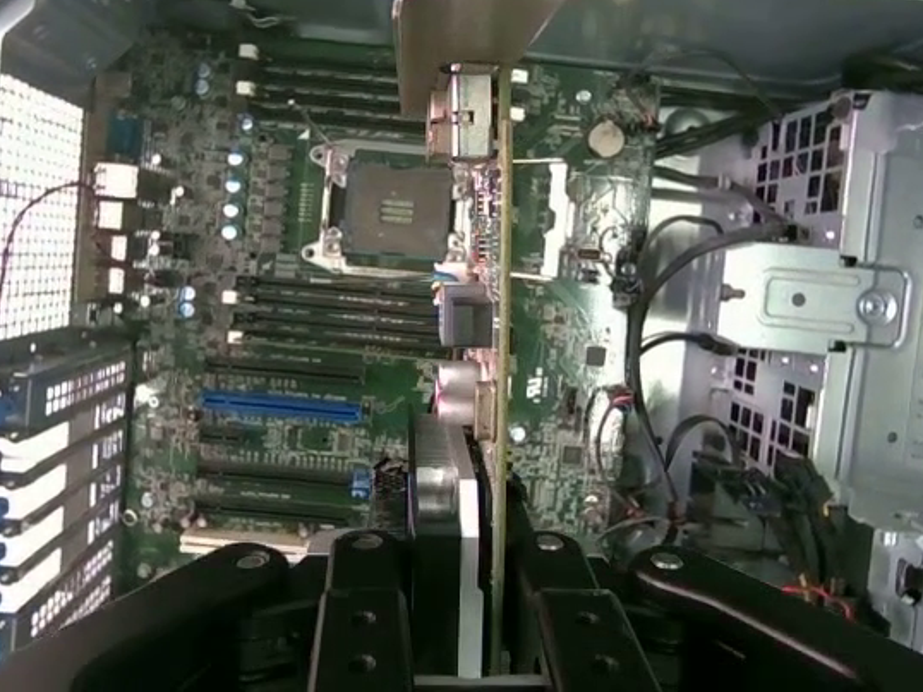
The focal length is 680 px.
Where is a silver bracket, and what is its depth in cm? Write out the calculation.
Location: (791, 301)
Opposite edges: (723, 291), (902, 311)
Apparent size = sqrt((902 - 723)**2 + (311 - 291)**2) = 180 px
Real size ~ 8.2 cm
Depth = focal length * real size / apparent size = 680 * 8.2 / 180 = 31.0 cm
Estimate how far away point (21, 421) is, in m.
0.279
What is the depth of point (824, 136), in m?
0.327
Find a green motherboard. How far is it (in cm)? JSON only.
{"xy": [292, 347], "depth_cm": 38.5}
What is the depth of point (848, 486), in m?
0.308
